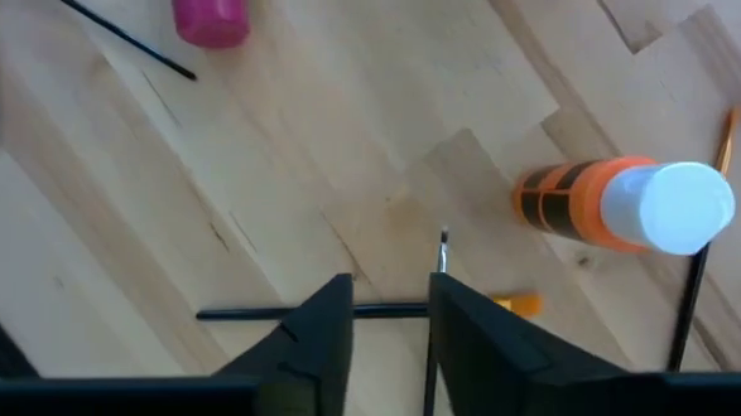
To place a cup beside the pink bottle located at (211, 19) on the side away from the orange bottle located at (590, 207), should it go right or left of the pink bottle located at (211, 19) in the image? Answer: Left
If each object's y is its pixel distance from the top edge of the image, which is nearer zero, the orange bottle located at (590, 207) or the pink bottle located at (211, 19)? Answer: The pink bottle
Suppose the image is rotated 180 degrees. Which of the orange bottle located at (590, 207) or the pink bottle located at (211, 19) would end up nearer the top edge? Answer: The orange bottle
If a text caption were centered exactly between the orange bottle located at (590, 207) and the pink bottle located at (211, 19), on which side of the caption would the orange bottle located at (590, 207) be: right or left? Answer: Right
